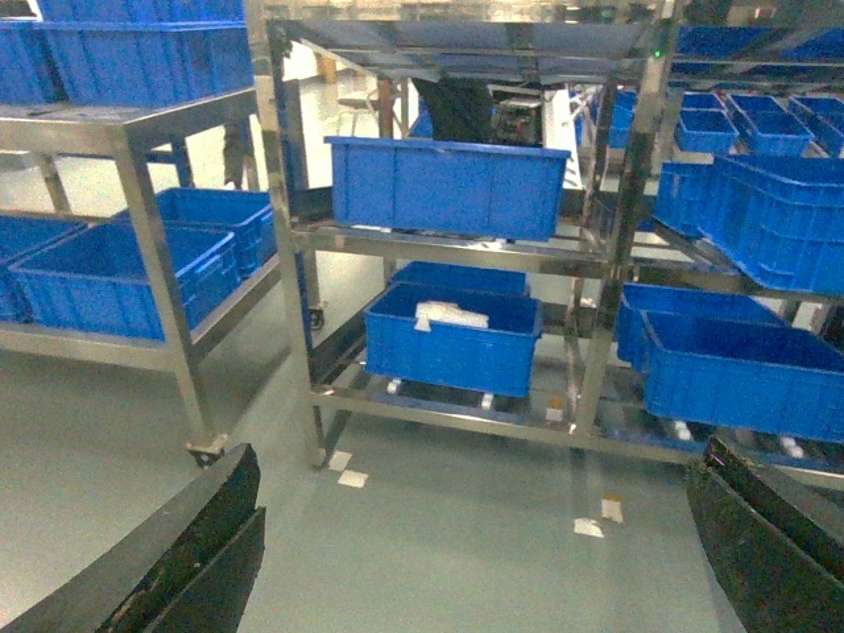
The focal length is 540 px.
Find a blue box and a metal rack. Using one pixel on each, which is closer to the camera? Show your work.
Blue box: at (462, 356), depth: about 128.6 cm
Metal rack: at (522, 42), depth: about 97.2 cm
Compare the depths: 97.2 < 128.6
Answer: metal rack
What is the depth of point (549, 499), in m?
1.37
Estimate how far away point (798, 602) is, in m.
0.08
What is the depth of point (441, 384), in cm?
134.8
